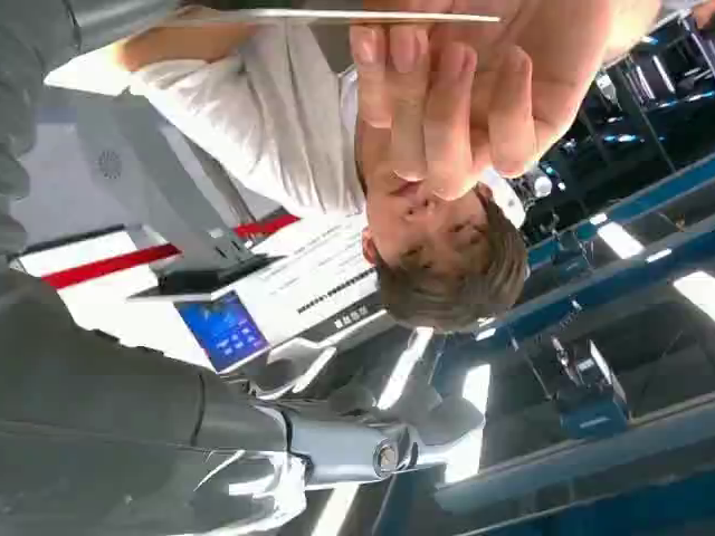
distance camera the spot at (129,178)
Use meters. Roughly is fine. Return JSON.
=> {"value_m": 1.54}
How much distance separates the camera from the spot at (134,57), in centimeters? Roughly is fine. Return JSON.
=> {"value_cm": 60}
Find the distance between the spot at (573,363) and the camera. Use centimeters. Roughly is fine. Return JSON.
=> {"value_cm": 236}
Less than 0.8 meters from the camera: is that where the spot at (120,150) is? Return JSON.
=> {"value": false}
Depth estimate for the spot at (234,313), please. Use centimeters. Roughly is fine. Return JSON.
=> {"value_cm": 601}
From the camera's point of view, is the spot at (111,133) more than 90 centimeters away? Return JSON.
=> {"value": true}
